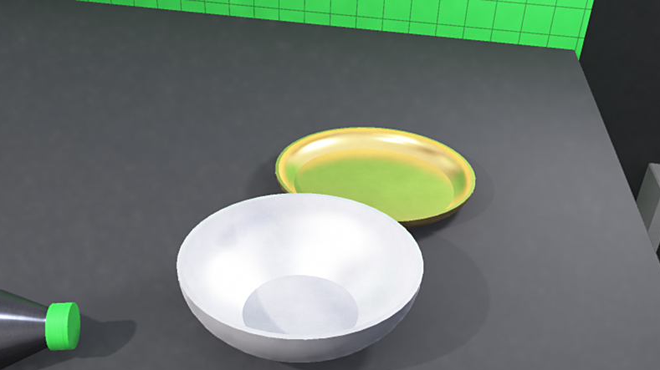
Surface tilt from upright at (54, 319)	59°
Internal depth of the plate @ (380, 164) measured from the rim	0.018 meters
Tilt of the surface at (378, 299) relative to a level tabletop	38°
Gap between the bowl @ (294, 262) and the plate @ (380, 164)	0.029 meters
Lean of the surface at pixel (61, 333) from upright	23°
